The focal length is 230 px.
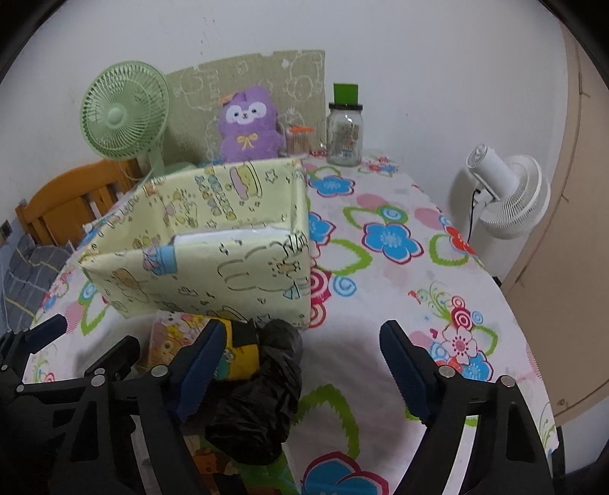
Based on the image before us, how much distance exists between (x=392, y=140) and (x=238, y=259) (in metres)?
0.616

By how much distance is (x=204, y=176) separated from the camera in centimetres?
24.5

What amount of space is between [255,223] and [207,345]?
21.2 cm

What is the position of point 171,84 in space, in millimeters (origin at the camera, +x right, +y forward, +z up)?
(-342, 412, 461)

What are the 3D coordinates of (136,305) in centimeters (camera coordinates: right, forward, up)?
(-14.8, 16.8, -4.0)

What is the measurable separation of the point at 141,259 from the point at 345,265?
200 millimetres

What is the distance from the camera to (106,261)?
0.130 meters

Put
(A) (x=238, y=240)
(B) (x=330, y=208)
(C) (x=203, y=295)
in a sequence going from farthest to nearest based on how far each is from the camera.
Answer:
(B) (x=330, y=208), (C) (x=203, y=295), (A) (x=238, y=240)

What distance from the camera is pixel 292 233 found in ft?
0.443

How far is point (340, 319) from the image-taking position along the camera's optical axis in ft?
0.676

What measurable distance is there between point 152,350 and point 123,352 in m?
0.021

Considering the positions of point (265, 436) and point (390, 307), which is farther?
point (390, 307)

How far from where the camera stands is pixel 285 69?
1.407ft

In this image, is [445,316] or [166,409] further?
[445,316]

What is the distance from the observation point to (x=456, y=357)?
164 millimetres

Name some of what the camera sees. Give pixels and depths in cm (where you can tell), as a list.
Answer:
- white fan (502, 194)
- yellow pack (243, 354): 13.8 cm
- black bag (263, 396): 10.5 cm
- yellow cartoon-print box (213, 248): 13.2 cm
- cartoon tissue pack (167, 338): 12.5 cm

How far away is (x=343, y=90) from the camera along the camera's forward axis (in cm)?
37.5

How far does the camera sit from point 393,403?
14.5 cm
